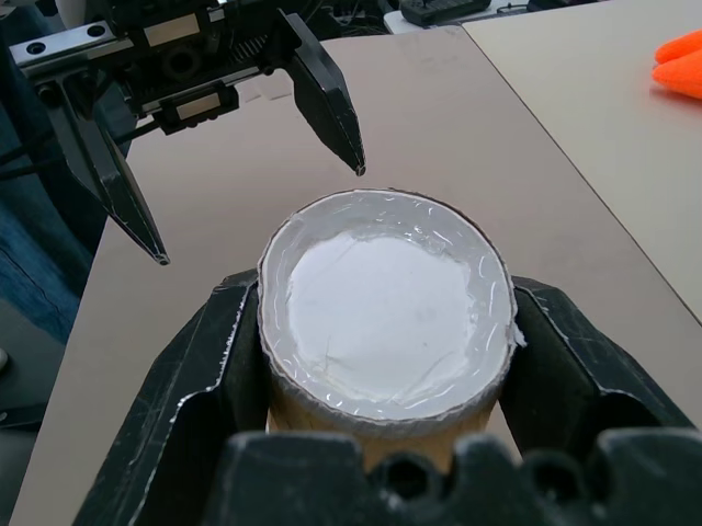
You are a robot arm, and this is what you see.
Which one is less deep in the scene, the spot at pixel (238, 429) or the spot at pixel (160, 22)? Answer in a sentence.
The closer one is the spot at pixel (238, 429).
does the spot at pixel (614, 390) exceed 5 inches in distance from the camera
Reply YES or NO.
NO
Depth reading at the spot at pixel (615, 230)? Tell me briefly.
Estimated at 11.9 inches.
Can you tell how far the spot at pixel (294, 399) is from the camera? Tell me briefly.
Approximately 2.9 inches.
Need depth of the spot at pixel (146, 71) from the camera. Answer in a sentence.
It's about 6.9 inches away.
